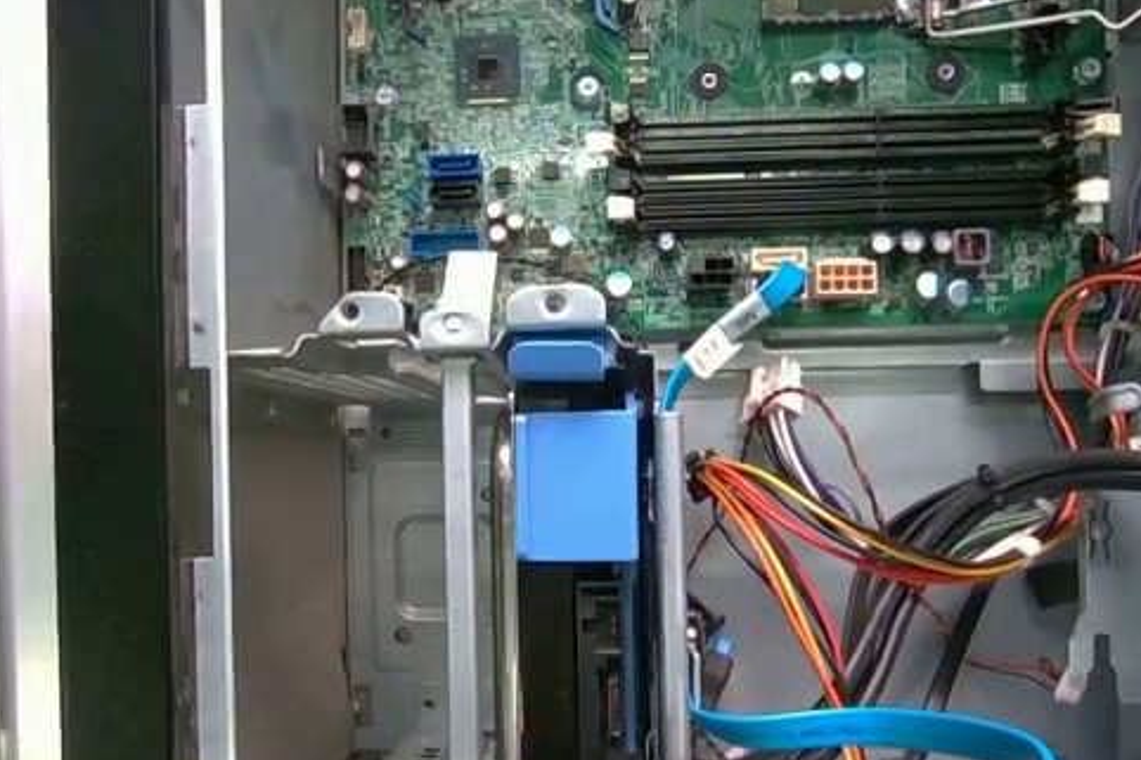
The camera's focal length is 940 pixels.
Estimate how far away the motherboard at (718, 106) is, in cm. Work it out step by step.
Actual size ≈ 23.8 cm
Edge pixels: (344, 106), (1104, 106)
Size in the image = 1104 − 344 = 760 px
Distance = focal length × actual size ÷ size in the image = 940 × 23.8 ÷ 760 = 29.4 cm
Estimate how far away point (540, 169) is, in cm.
30.6
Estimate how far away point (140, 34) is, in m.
0.15
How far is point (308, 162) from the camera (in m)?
0.28
